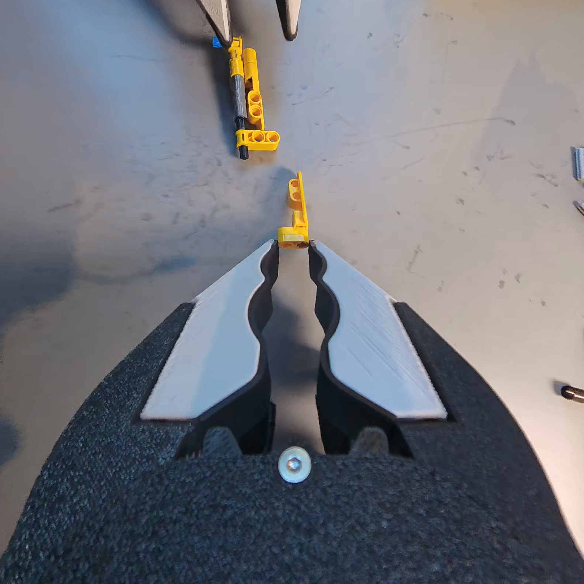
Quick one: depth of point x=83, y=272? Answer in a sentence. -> From where the picture was taken, point x=83, y=272 is about 14.3 cm away.
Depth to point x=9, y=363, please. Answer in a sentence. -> From where the picture was taken, point x=9, y=363 is about 13.4 cm away.
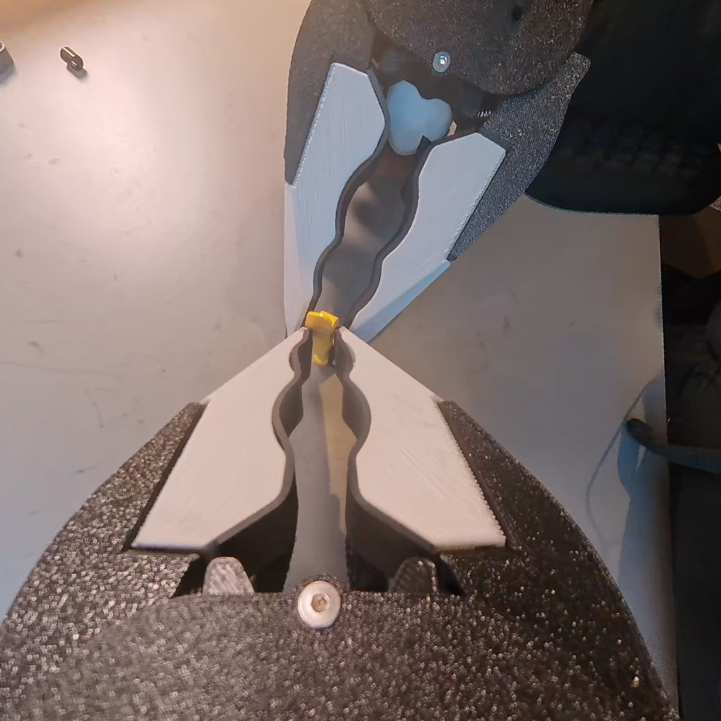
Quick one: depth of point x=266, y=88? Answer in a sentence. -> From where the picture was taken, point x=266, y=88 is about 22.9 cm away.
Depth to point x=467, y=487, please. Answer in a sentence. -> From where the picture was taken, point x=467, y=487 is about 7.6 cm away.
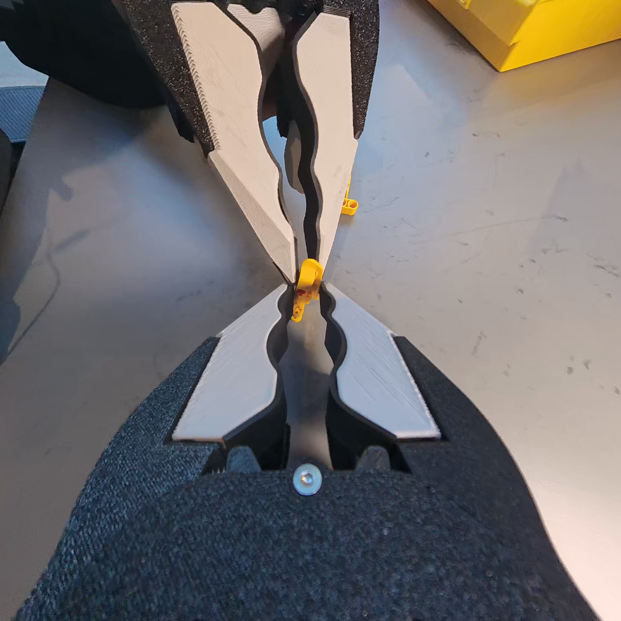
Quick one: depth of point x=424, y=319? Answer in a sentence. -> From where the picture was taken, point x=424, y=319 is about 16.6 cm away.
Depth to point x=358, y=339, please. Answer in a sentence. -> From where the picture was taken, point x=358, y=339 is about 9.4 cm away.
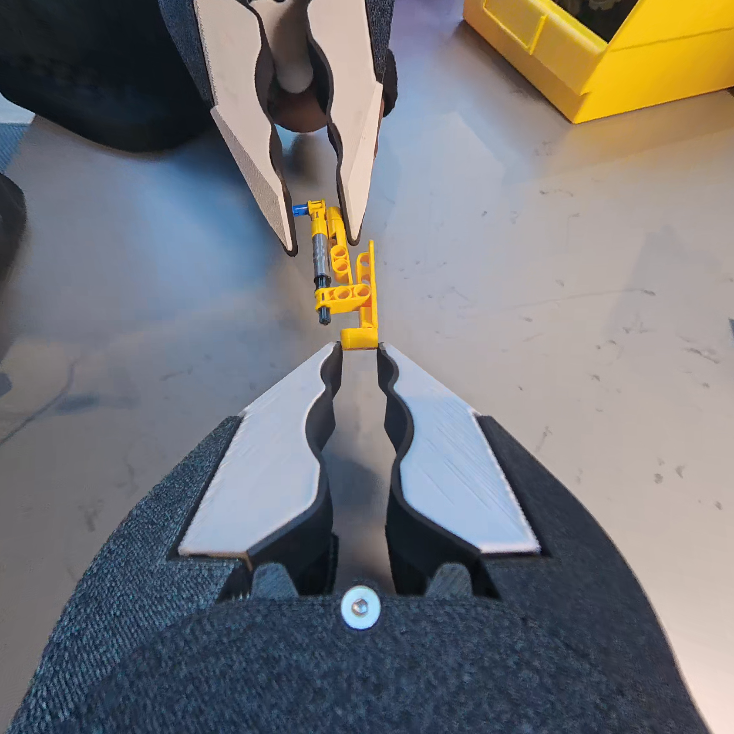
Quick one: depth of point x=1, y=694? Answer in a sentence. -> From where the picture was taken, point x=1, y=694 is about 11.8 cm away.
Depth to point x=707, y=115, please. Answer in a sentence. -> From where the picture was taken, point x=707, y=115 is about 31.0 cm away.
